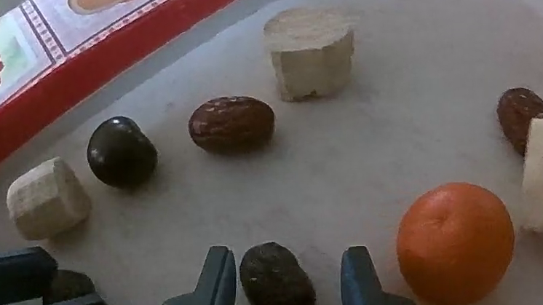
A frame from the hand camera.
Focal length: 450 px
**Question:** Moving the red-rimmed tray seen at [94, 68] away from the photo's centre by pulling: which side is the puller on, left or right?
**Answer:** left

**Question:** If the red-rimmed tray seen at [94, 68] were slid sideways to the farther side edge of the photo, which edge would it reach, right or left?
**Answer:** right

